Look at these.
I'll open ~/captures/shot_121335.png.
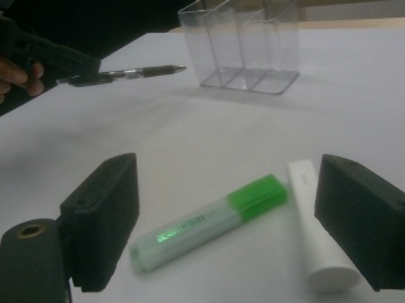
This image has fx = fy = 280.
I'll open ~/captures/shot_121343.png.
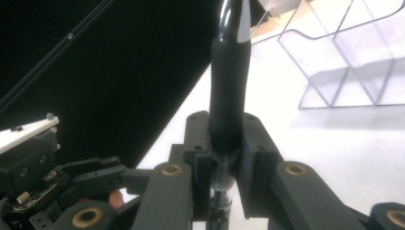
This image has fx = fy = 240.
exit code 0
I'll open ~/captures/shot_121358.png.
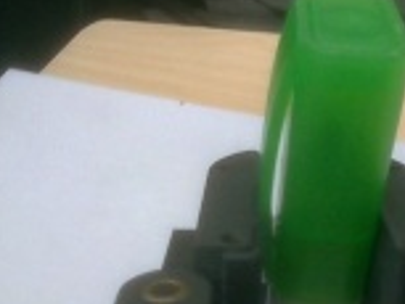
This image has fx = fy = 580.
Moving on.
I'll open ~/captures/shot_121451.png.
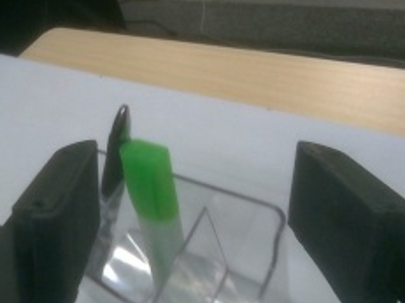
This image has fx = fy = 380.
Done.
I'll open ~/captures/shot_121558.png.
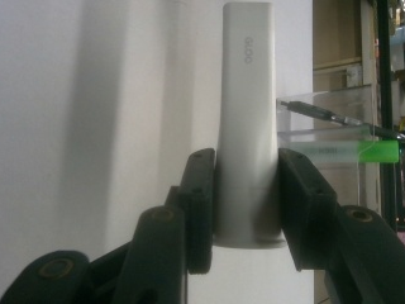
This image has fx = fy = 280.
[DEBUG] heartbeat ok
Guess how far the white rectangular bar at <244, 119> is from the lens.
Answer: The scene depth at the white rectangular bar at <244, 119> is 84mm.
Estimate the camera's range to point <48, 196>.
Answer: From where the picture was taken, point <48, 196> is about 105mm away.
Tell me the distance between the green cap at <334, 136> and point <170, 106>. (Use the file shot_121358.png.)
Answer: Taking depth into account, the green cap at <334, 136> and point <170, 106> are 324mm apart.
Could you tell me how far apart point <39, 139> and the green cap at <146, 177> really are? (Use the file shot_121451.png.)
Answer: The 3D distance between point <39, 139> and the green cap at <146, 177> comes to 254mm.
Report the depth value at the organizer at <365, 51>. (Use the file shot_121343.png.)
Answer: Along the camera's viewing axis, the organizer at <365, 51> is 175mm out.
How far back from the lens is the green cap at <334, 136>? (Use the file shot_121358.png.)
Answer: The estimated depth of the green cap at <334, 136> from the camera is 74mm.
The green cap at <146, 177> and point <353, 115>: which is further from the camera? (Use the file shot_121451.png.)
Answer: Between the green cap at <146, 177> and point <353, 115>, the object deeper in the scene is point <353, 115>.
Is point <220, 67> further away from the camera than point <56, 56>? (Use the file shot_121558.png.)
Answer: yes
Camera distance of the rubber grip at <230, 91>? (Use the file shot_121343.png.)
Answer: The range from the camera to the rubber grip at <230, 91> is 80mm.
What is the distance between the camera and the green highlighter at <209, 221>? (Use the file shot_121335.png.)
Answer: The image puts the green highlighter at <209, 221> at a depth of 194mm.
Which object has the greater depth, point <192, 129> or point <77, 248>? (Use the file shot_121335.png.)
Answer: Between point <192, 129> and point <77, 248>, the more distant from the lens is point <192, 129>.
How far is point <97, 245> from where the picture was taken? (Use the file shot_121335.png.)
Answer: Point <97, 245> has a depth from the camera of 66mm.
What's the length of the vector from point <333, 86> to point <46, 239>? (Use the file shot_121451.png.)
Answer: A string stretched from point <333, 86> to point <46, 239> would measure 353mm.
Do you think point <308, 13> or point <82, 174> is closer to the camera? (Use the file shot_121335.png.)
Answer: Of point <308, 13> and point <82, 174>, the camera is closer to point <82, 174>.
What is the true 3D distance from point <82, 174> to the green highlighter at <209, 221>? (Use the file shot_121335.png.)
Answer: The actual distance between point <82, 174> and the green highlighter at <209, 221> is close to 176mm.
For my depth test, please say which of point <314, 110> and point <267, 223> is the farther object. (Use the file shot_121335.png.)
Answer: Of point <314, 110> and point <267, 223>, the more remote from the camera is point <314, 110>.
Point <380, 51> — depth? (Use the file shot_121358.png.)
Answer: Looking through the camera, point <380, 51> is about 70mm away.
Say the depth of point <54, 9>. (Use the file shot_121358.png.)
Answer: From where the picture was taken, point <54, 9> is about 1376mm away.
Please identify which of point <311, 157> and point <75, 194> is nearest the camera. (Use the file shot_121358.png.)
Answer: Measured from the camera, the closer of point <311, 157> and point <75, 194> is point <311, 157>.
